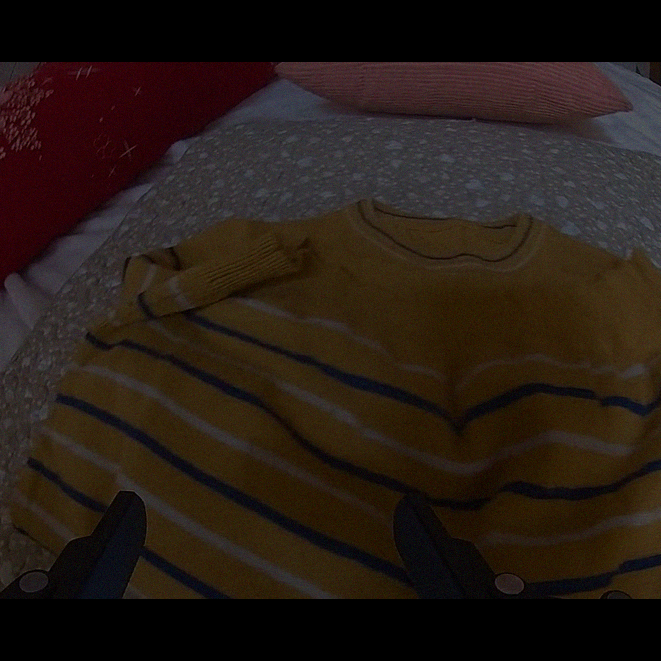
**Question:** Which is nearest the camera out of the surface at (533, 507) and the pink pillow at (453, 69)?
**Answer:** the surface at (533, 507)

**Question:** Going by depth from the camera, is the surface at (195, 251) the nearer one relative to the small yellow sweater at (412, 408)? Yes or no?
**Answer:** no

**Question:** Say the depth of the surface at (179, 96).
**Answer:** around 50 cm

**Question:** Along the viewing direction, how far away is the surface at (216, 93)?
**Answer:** around 58 cm

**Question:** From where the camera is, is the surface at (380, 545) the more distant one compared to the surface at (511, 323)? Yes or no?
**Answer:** no

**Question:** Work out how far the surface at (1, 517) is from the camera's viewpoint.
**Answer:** around 18 cm

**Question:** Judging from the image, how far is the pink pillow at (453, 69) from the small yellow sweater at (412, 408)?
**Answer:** around 42 cm

